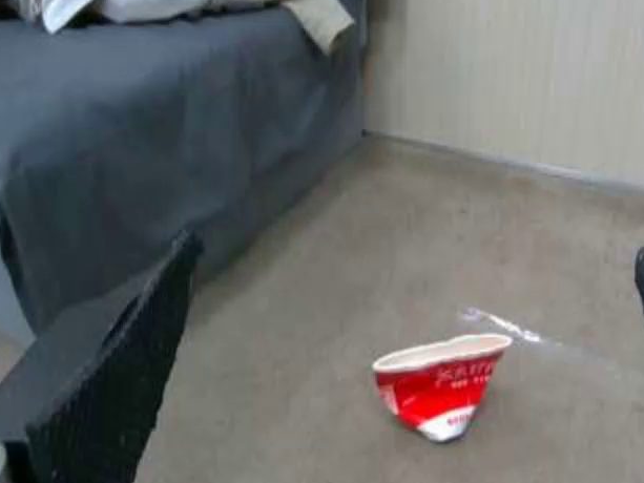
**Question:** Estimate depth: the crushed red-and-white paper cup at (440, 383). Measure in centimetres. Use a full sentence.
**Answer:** Measured from the camera, the crushed red-and-white paper cup at (440, 383) is 58.7 cm away.

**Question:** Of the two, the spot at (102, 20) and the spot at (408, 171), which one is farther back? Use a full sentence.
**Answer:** Of the spot at (102, 20) and the spot at (408, 171), the more distant from the viewpoint is the spot at (408, 171).

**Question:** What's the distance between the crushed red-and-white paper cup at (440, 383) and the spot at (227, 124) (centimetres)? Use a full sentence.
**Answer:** The distance separating the crushed red-and-white paper cup at (440, 383) and the spot at (227, 124) is roughly 42.1 cm.

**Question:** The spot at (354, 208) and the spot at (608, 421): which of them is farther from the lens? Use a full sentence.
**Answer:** As for the spot at (354, 208) and the spot at (608, 421), the farther away is the spot at (354, 208).

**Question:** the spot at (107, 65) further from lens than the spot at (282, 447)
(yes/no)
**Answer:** yes

